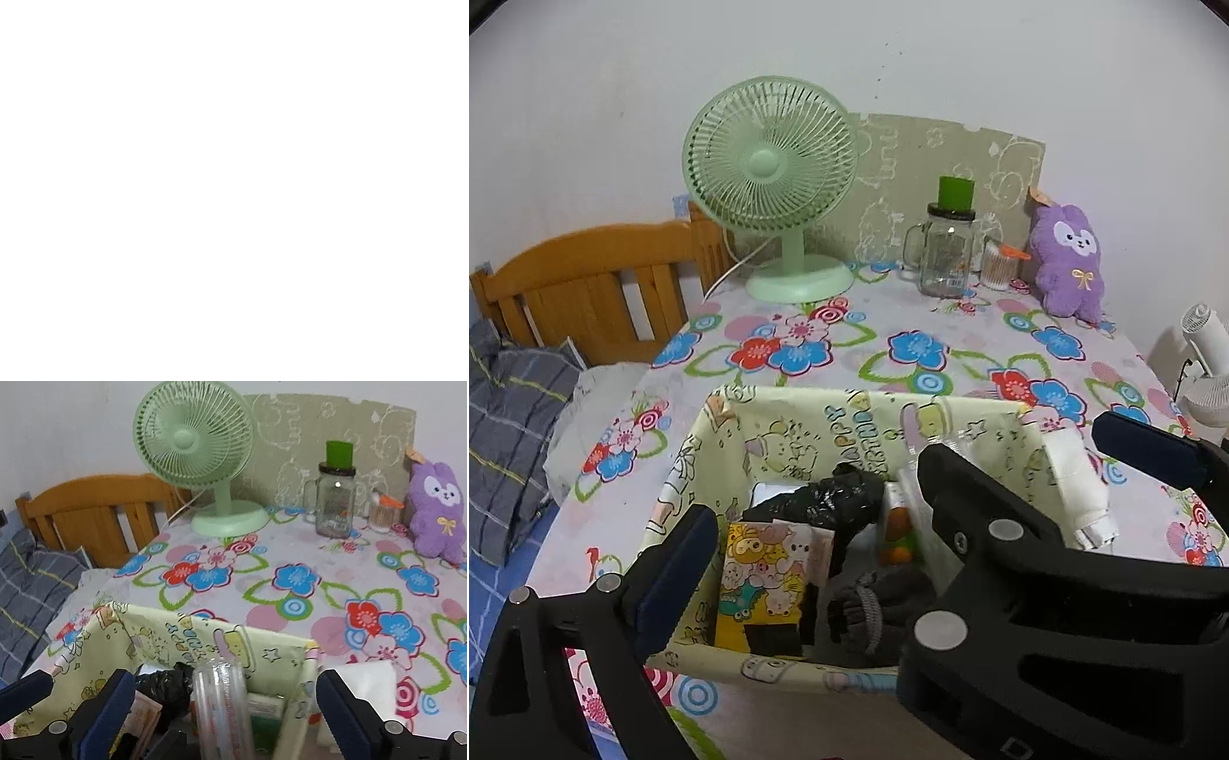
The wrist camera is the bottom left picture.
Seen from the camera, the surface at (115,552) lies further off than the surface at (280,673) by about 71.3 centimetres.
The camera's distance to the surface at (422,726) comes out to 18.0 centimetres.
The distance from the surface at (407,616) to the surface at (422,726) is 16.3 centimetres.
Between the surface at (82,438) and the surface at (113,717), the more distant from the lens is the surface at (82,438).
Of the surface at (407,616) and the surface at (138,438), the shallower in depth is the surface at (407,616).
